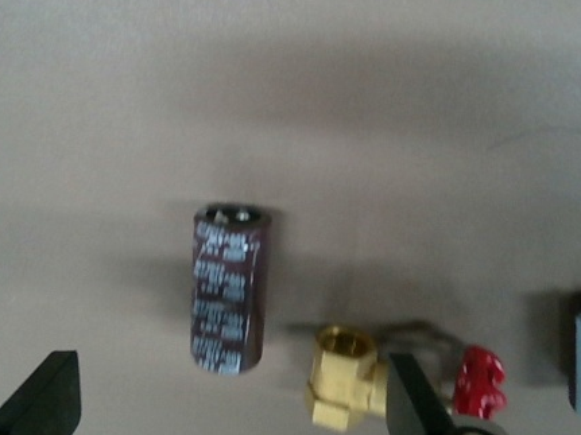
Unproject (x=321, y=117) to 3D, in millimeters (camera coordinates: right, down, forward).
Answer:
(12, -39, 201)

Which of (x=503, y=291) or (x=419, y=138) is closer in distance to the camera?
(x=419, y=138)

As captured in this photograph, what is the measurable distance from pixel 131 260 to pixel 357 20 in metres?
0.134

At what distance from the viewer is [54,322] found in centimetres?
23.1

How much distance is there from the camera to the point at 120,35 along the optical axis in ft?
0.626

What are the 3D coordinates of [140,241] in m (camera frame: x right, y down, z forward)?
(-0.063, 0.010, 0.219)

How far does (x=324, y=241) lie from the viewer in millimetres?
218

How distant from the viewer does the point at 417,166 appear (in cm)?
20.8

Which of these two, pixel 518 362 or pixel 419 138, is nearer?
pixel 419 138

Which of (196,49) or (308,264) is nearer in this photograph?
(196,49)

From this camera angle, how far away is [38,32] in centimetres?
19.0

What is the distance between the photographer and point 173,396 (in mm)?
244

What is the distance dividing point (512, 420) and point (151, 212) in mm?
187

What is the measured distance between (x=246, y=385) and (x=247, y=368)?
37mm

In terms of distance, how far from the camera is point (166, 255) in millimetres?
221

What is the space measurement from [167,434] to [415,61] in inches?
7.89

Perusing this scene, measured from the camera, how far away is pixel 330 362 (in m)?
0.211

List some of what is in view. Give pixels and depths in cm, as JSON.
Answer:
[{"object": "red handle", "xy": [479, 383], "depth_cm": 19.8}]
